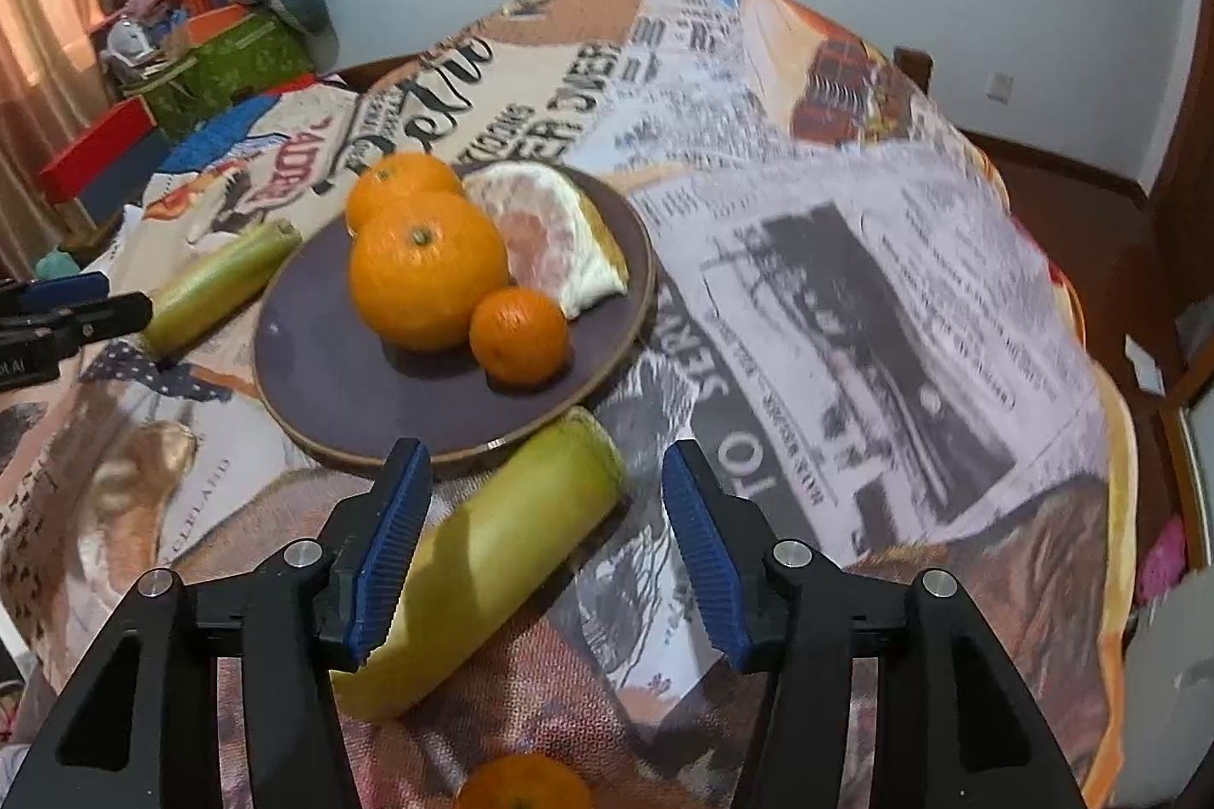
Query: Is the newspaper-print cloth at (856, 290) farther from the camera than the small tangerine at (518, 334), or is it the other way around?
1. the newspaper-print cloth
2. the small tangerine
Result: 1
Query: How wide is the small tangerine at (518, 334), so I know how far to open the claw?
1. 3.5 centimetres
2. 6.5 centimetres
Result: 1
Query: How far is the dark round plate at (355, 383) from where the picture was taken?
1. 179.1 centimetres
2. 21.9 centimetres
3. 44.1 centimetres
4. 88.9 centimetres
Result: 2
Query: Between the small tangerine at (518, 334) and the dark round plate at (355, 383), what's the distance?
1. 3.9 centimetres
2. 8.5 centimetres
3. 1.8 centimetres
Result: 2
